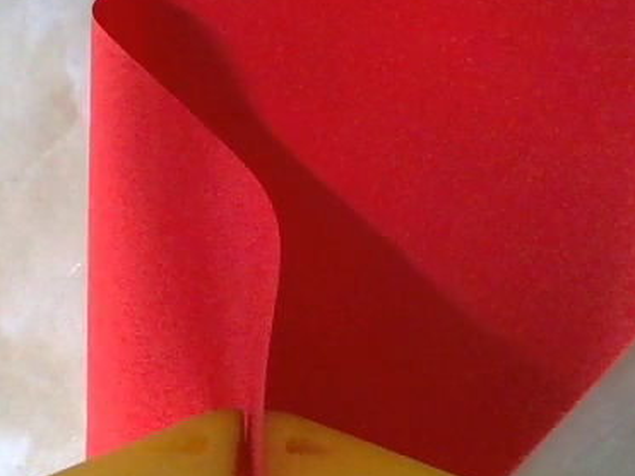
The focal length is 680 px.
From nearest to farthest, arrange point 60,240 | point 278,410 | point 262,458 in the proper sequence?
1. point 262,458
2. point 278,410
3. point 60,240

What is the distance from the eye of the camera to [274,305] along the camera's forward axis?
0.10 metres

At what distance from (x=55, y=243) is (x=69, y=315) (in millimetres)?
14

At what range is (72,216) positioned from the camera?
0.398 feet

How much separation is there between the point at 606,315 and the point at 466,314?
0.053 feet

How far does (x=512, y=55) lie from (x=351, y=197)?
2.9 cm

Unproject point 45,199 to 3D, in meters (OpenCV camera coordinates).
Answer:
(-0.052, -0.007, 0.125)

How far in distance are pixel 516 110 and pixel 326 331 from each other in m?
0.04

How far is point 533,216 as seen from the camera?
0.287ft

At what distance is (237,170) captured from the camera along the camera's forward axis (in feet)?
0.34

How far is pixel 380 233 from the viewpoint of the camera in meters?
0.10

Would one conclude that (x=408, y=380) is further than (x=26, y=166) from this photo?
No

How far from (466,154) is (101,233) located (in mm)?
63

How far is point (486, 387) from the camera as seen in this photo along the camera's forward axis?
88 millimetres

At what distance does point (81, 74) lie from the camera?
12.4 cm

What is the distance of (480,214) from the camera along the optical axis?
0.09 m

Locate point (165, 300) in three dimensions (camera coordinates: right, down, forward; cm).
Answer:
(-2.5, 1.0, 10.7)

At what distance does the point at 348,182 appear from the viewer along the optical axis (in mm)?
97

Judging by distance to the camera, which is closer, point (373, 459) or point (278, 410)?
point (373, 459)

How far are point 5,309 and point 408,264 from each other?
8.0cm

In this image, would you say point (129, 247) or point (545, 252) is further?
point (129, 247)

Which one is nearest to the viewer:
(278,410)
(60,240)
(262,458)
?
(262,458)

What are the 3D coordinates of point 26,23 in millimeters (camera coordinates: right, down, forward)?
(-61, -45, 132)
